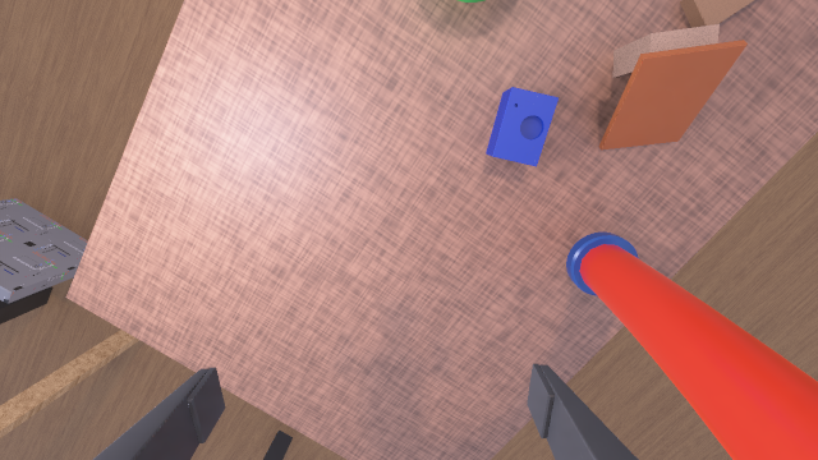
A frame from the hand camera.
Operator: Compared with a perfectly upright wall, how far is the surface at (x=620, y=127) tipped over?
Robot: around 47°
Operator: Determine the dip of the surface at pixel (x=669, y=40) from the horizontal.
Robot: around 0°
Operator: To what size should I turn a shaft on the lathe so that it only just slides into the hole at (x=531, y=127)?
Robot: around 27 millimeters
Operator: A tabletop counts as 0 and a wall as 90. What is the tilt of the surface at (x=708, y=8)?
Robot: around 0°
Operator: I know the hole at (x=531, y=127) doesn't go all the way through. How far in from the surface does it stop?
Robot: around 8 millimeters
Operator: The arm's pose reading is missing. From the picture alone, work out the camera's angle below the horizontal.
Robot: around 74°
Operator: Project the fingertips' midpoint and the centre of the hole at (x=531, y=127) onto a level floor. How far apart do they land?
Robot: around 158 millimeters
